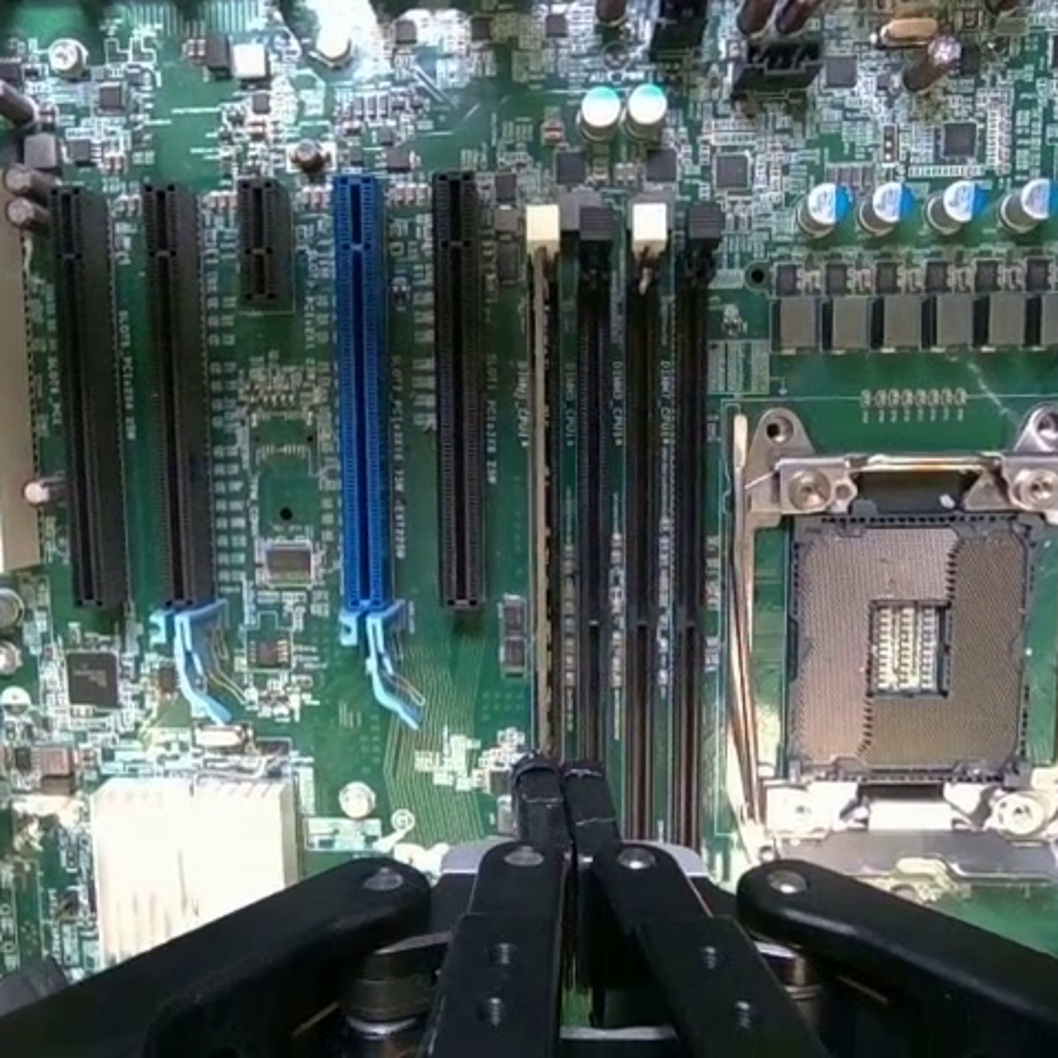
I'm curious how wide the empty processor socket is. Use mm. 48 millimeters
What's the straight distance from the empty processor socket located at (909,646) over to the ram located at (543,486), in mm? 86 millimeters
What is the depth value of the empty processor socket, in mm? 186 millimeters
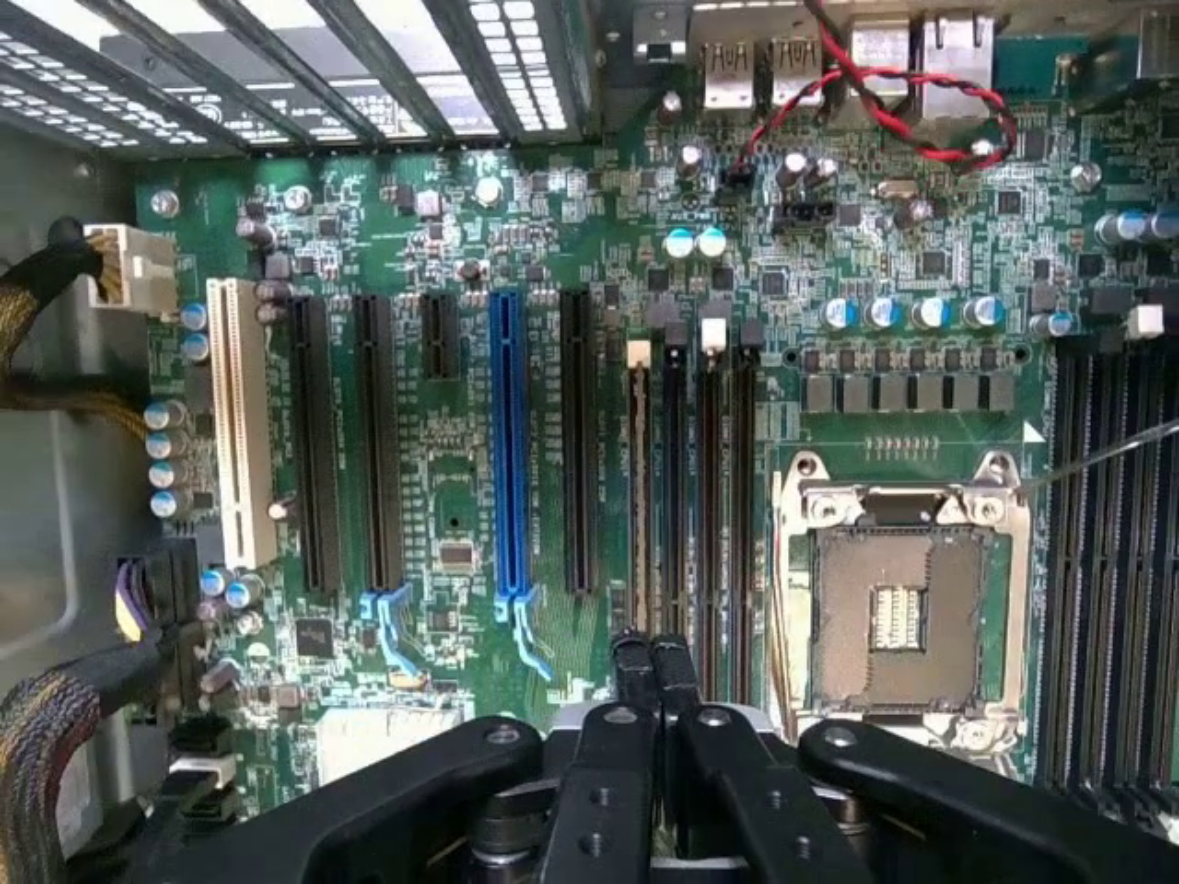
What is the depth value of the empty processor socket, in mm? 218 millimeters
